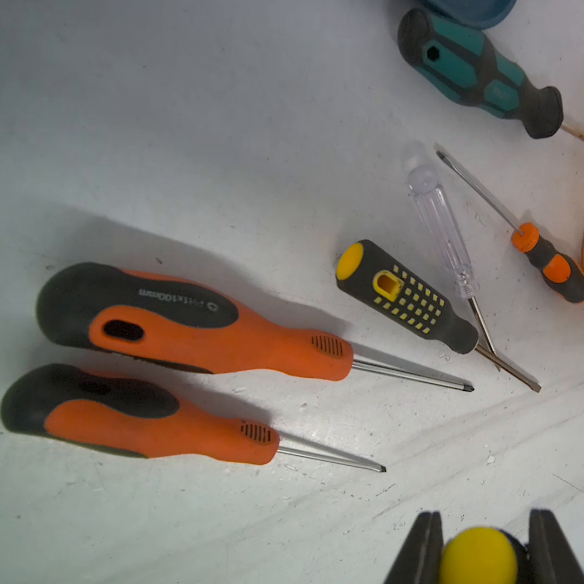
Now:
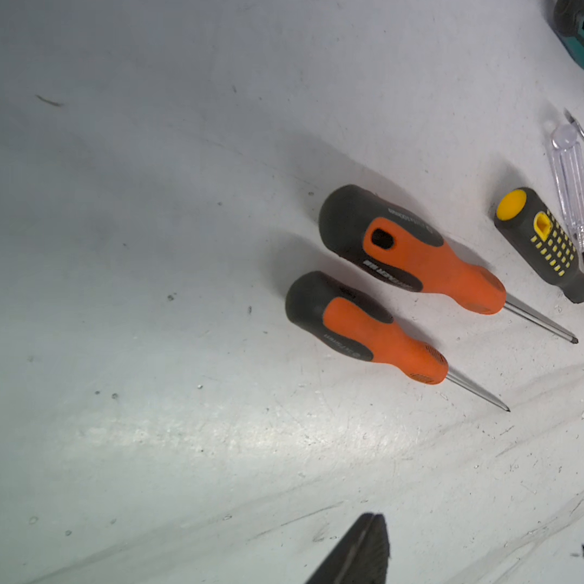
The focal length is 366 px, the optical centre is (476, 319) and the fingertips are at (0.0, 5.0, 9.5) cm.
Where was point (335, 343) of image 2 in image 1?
[84, 446]
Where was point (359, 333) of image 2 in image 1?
[109, 436]
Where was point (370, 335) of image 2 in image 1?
[130, 435]
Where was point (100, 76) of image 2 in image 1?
out of view
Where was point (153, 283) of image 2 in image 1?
out of view
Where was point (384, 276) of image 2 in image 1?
[153, 363]
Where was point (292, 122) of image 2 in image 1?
[8, 185]
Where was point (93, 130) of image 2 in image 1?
out of view
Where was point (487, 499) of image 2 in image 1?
[365, 562]
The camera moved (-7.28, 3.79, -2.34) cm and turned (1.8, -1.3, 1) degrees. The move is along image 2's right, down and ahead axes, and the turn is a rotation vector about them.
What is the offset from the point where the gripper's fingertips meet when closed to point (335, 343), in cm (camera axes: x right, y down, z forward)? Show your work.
Match in image 1: (84, 446)
Lens distortion: small
With the camera's turn undone = (84, 446) rotated by (-1.8, 1.3, -1) degrees = (99, 463)
Shift in x = 99 - 335 = -236 px
Pixels from centre = 99 - 476 = -377 px
Depth = (focal length * move right - pixels from centre * move ahead) / shift = (366 * (-7.28) - (-377) * (-2.34)) / (-236) = (-2664.48 - 882.18) / (-236) = -3546.66 / (-236) = 15.0 cm
Right of the camera = (x - centre x) * depth / focal length = (335 - 476) * 15.0 / 366 = -5.8 cm
Down from the camera = (y - centre y) * depth / focal length = (343 - 319) * 15.0 / 366 = 1.0 cm
From the fingertips = (right, down, depth) - fingertips = (-5.8, 1.0, 15.0) - (0.0, 5.0, 9.5) = (-5.8, -4.0, 5.5) cm
Would closing now pinch that exact spot? no
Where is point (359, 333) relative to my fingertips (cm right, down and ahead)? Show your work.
Match in image 1: (109, 436)
Lens distortion: small
With the camera's turn undone = (109, 436) rotated by (-1.8, 1.3, -1) degrees = (124, 452)
Shift in x = 124 - 359 = -235 px
Pixels from centre = 124 - 476 = -352 px
Depth = (focal length * move right - pixels from centre * move ahead) / shift = (366 * (-7.28) - (-352) * (-2.34)) / (-235) = (-2664.48 - 823.68) / (-235) = -3488.16 / (-235) = 14.8 cm
Right of the camera = (x - centre x) * depth / focal length = (359 - 476) * 14.8 / 366 = -4.7 cm
Down from the camera = (y - centre y) * depth / focal length = (333 - 319) * 14.8 / 366 = 0.6 cm
From the fingertips = (right, down, depth) - fingertips = (-4.7, 0.6, 14.8) - (0.0, 5.0, 9.5) = (-4.7, -4.4, 5.3) cm
Would closing now pinch that exact spot? no
